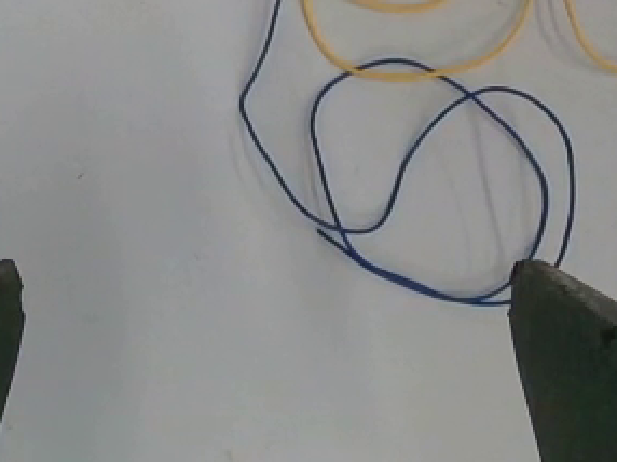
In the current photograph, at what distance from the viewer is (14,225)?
0.33m

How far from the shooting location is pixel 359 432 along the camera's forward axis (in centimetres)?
33.8

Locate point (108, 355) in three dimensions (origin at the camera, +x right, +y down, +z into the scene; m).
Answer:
(-0.078, 0.048, 0.328)

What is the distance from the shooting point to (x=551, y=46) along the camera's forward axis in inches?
14.12

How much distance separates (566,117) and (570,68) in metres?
0.02

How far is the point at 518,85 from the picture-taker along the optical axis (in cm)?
35.5

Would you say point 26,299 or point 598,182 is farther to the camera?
point 598,182

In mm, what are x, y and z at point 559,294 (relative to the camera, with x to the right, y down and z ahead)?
(37, 9, 128)

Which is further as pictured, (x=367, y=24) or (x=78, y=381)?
(x=367, y=24)

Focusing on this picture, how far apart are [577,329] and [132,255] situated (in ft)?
0.78

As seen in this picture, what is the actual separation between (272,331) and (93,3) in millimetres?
151

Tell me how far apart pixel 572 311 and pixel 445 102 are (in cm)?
23.9

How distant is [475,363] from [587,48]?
0.14 meters

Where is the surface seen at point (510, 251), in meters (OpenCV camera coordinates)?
(0.082, 0.008, 0.350)

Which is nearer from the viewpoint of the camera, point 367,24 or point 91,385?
point 91,385

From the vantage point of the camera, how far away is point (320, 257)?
34.0 cm

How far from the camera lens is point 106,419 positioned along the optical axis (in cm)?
32.6

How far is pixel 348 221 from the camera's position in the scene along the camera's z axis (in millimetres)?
343

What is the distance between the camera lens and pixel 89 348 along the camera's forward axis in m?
0.33

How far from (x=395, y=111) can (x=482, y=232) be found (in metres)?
0.06

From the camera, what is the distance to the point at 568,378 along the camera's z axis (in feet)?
0.40
